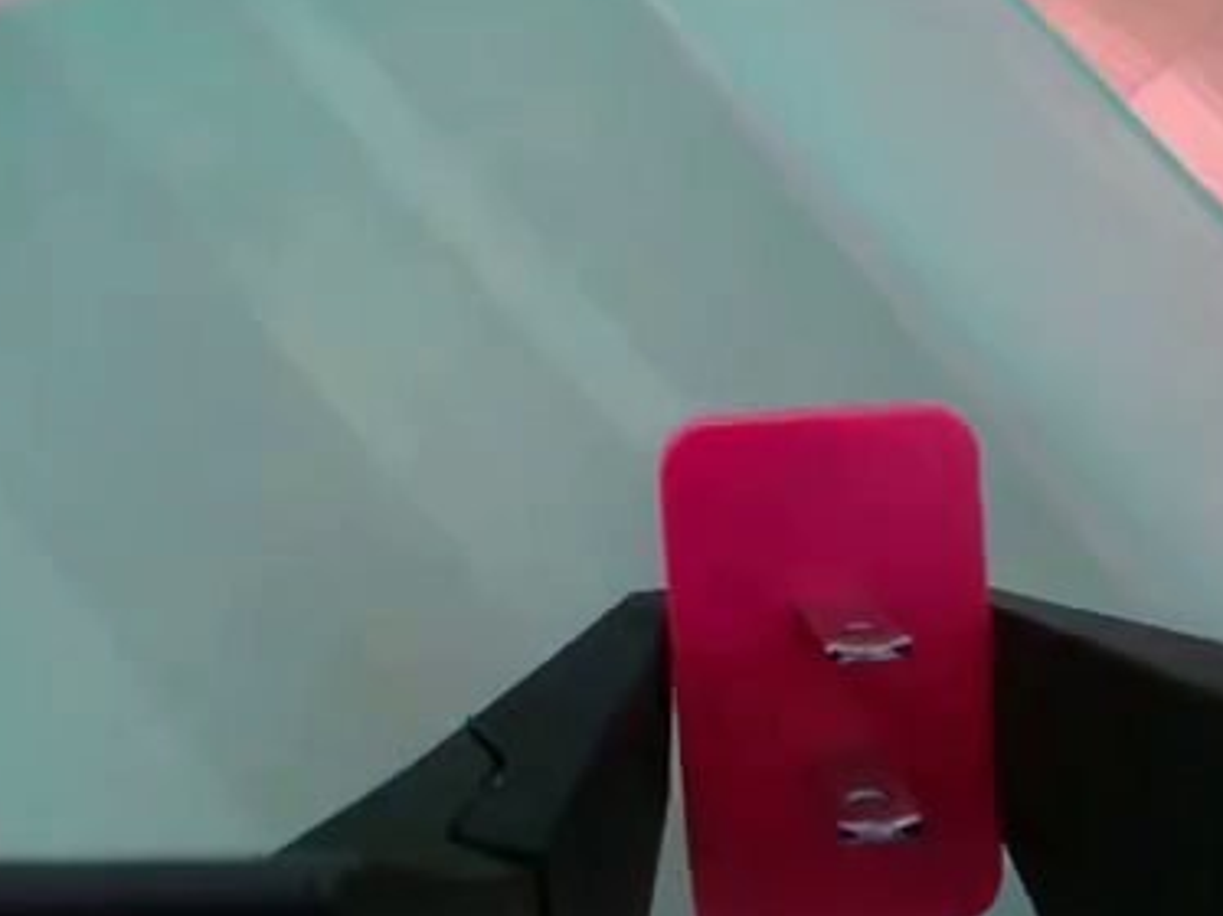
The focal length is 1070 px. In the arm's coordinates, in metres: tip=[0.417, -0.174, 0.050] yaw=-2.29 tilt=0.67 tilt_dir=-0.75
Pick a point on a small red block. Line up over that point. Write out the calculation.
Small red block: pixel (825, 662)
Where the gripper would land: (834, 644)
Offset right in the image ≈ -0.002 m
Offset up in the image ≈ -0.003 m
Image right, in the arm's axes = (cos(yaw), sin(yaw)) = (cos(-2.29), sin(-2.29)) = (-0.659, -0.752)
Image up, in the arm's axes = (-sin(yaw), cos(yaw)) = (0.752, -0.659)
Move = offset right × image right + offset up × image up = -0.002 × (-0.659, -0.752) + (-0.003) × (0.752, -0.659) = (-0.001, 0.003) m
Target = tip + move = (0.417, -0.174) + (-0.001, 0.003) = (0.416, -0.171) m
Length of the move = √((-0.001)² + 0.003²) = 0.003 m
Lined up to begin with (within 0.02 m)? 0.003 < 0.02, so yes
